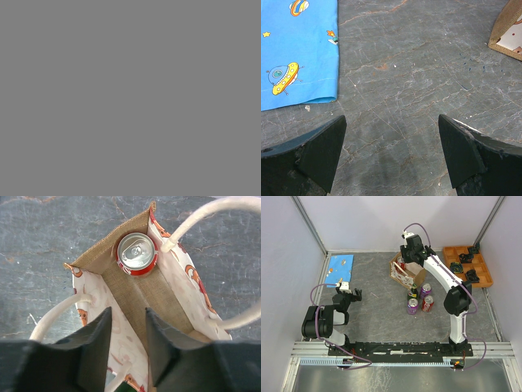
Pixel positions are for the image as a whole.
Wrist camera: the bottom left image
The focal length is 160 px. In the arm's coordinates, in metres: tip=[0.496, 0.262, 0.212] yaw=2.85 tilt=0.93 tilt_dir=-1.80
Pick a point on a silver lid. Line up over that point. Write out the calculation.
Silver lid: pixel (136, 253)
Going straight down, the gripper lands at: (137, 306)
Error right in the image ≈ 0.005 m
Error up in the image ≈ 0.079 m
Image right, in the arm's axes = (cos(yaw), sin(yaw)) = (cos(2.85), sin(2.85)) = (-0.958, 0.287)
Image up, in the arm's axes = (-sin(yaw), cos(yaw)) = (-0.287, -0.958)
Move = error right · image right + error up · image up = 0.005 · (-0.958, 0.287) + 0.079 · (-0.287, -0.958) = (-0.027, -0.074) m
Goal = tip + move = (0.496, 0.262) + (-0.027, -0.074) = (0.469, 0.188) m
Length of the move = √((-0.027)² + (-0.074)²) = 0.079 m
Lined up before moving (within 0.02 m)? 0.079 ≥ 0.02, so no
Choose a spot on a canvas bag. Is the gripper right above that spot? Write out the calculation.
Canvas bag: pixel (179, 282)
Going straight down, the gripper lands at: (137, 306)
Error right in the image ≈ 0.073 m
Error up in the image ≈ 0.041 m
Image right, in the arm's axes = (cos(yaw), sin(yaw)) = (cos(2.85), sin(2.85)) = (-0.958, 0.287)
Image up, in the arm's axes = (-sin(yaw), cos(yaw)) = (-0.287, -0.958)
Move = error right · image right + error up · image up = 0.073 · (-0.958, 0.287) + 0.041 · (-0.287, -0.958) = (-0.082, -0.018) m
Goal = tip + move = (0.496, 0.262) + (-0.082, -0.018) = (0.414, 0.244) m
Length of the move = √((-0.082)² + (-0.018)²) = 0.084 m
Lined up (within 0.02 m)? 0.084 ≥ 0.02, so no
